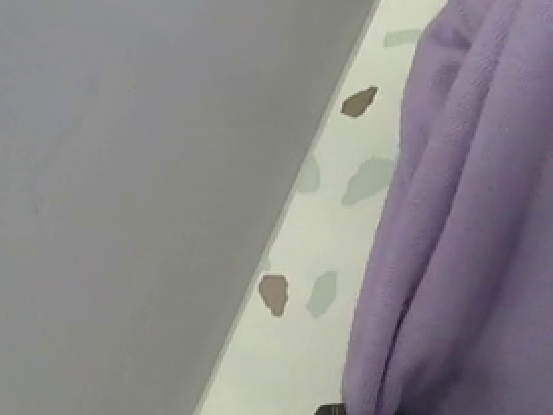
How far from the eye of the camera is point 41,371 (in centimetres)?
20.2

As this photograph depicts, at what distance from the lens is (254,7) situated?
8.09 inches

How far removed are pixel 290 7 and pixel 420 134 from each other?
0.09 meters

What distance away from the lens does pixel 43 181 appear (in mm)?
185

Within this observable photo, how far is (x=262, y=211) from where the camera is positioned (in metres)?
0.23

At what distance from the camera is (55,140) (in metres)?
0.18

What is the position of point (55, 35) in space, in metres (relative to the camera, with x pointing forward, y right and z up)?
(0.175, -0.044, 0.034)

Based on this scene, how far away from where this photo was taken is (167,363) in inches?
8.85

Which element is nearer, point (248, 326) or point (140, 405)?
point (248, 326)

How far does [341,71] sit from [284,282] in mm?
66

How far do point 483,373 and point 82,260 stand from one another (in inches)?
4.03

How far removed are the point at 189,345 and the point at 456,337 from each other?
105mm

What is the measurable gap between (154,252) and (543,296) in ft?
0.35

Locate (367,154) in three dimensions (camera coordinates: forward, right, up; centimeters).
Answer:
(19.0, 2.2, 1.2)

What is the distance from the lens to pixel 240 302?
8.75 inches

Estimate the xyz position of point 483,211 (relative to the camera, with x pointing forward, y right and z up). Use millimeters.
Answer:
(138, 37, -1)

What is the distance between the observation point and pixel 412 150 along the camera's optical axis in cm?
13.7

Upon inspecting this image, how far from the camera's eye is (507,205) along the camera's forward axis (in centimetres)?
14.0
